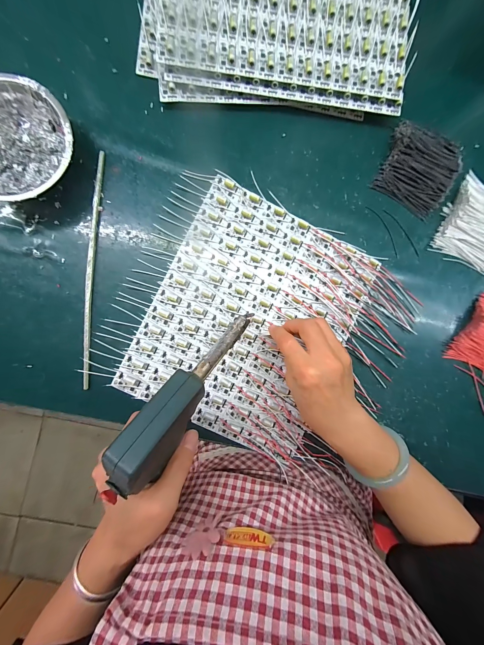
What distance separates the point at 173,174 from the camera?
0.984 ft

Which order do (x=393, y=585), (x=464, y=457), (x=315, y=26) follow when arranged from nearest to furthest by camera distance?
(x=393, y=585) → (x=315, y=26) → (x=464, y=457)

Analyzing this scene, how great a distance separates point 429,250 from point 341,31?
0.28m

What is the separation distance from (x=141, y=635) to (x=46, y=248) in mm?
363

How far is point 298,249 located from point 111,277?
0.23 metres

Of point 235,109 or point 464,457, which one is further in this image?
point 464,457

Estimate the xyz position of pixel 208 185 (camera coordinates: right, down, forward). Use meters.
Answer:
(-0.042, -0.170, 0.303)

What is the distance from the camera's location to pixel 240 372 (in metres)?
0.31

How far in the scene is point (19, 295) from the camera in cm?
28.9

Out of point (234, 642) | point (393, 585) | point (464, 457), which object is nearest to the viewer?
point (234, 642)

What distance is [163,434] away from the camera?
172 mm

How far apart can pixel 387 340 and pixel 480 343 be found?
12.2cm

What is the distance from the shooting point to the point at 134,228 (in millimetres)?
298

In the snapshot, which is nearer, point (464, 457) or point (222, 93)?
point (222, 93)

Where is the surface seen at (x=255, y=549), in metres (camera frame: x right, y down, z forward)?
(0.011, 0.180, 0.193)

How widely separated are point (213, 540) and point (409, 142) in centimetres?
46.9

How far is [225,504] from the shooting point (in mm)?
251

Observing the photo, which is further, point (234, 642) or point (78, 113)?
point (78, 113)

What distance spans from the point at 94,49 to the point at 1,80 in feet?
0.36

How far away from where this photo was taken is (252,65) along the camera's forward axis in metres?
0.27

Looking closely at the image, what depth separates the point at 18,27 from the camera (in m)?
0.28

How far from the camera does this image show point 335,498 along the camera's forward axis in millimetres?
324

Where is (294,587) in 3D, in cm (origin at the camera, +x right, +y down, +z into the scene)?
(3.8, 19.2, 17.7)
